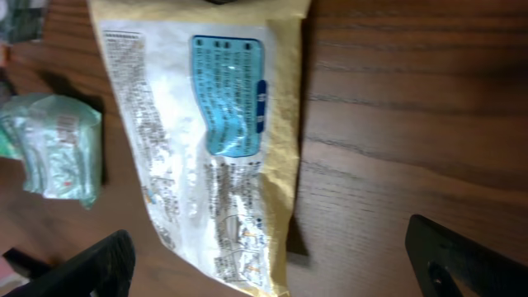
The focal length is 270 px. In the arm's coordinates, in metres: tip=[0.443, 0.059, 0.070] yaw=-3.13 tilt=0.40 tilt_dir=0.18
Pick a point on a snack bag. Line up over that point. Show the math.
Snack bag: at (202, 57)
Going straight down, the gripper lands at: (313, 147)
Offset right in the image ≈ -0.044 m
Offset up in the image ≈ 0.056 m
Image right, in the arm's axes = (cos(yaw), sin(yaw)) = (cos(-3.13), sin(-3.13)) = (-1.000, -0.012)
Image up, in the arm's axes = (-sin(yaw), cos(yaw)) = (0.012, -1.000)
Move = offset right · image right + offset up · image up = -0.044 · (-1.000, -0.012) + 0.056 · (0.012, -1.000) = (0.045, -0.055) m
Goal = tip + move = (0.443, 0.059) + (0.045, -0.055) = (0.488, 0.004) m
Length of the move = √(0.045² + (-0.055)²) = 0.071 m
Lined up before the move (within 0.02 m)? 0.071 ≥ 0.02, so no
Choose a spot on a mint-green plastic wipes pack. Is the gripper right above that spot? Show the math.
Mint-green plastic wipes pack: at (50, 123)
Going straight down, the gripper lands at: (313, 147)
Offset right in the image ≈ -0.206 m
Offset up in the image ≈ -0.009 m (measured in the arm's xy plane; from this camera angle, the point appears above the landing spot)
Image right, in the arm's axes = (cos(yaw), sin(yaw)) = (cos(-3.13), sin(-3.13)) = (-1.000, -0.012)
Image up, in the arm's axes = (-sin(yaw), cos(yaw)) = (0.012, -1.000)
Move = offset right · image right + offset up · image up = -0.206 · (-1.000, -0.012) + (-0.009) · (0.012, -1.000) = (0.206, 0.011) m
Goal = tip + move = (0.443, 0.059) + (0.206, 0.011) = (0.649, 0.070) m
Length of the move = √(0.206² + 0.011²) = 0.206 m
Lined up (within 0.02 m)? 0.206 ≥ 0.02, so no
